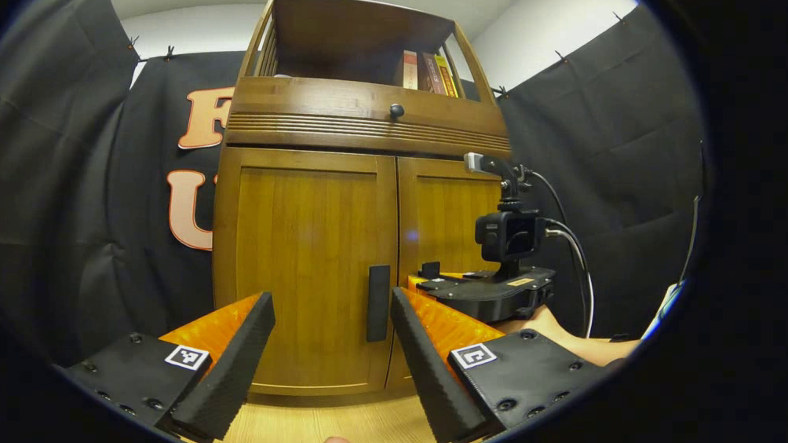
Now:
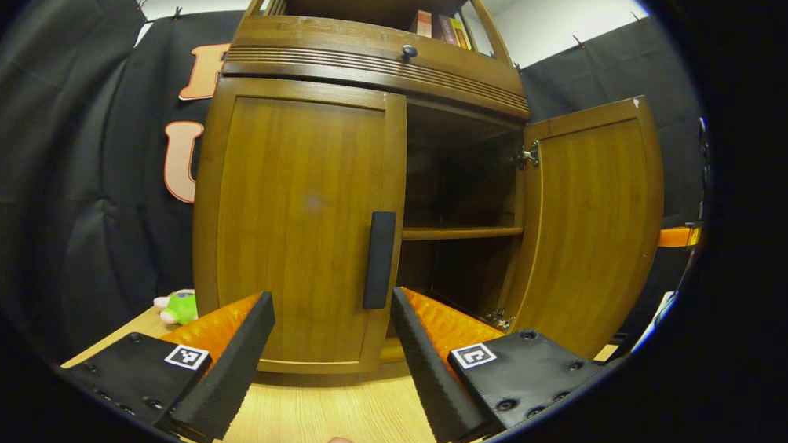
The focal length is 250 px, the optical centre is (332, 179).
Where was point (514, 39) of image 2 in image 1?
[499, 58]
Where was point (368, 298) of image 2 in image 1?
[371, 333]
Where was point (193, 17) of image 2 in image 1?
[186, 57]
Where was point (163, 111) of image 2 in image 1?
[163, 158]
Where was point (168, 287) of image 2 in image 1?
[179, 324]
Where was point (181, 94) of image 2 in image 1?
[180, 143]
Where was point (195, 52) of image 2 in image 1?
[191, 97]
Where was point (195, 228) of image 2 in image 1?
[215, 283]
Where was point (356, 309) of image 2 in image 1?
[362, 342]
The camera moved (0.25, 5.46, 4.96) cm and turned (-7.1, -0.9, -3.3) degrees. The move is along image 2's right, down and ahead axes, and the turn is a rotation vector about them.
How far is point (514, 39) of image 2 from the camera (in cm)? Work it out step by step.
Match in image 1: (499, 58)
Lens distortion: too large to triangulate
Depth by eye ≈ 128.0 cm
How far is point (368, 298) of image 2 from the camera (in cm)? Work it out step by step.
Match in image 1: (371, 333)
Lens distortion: too large to triangulate
Depth by eye ≈ 27.9 cm
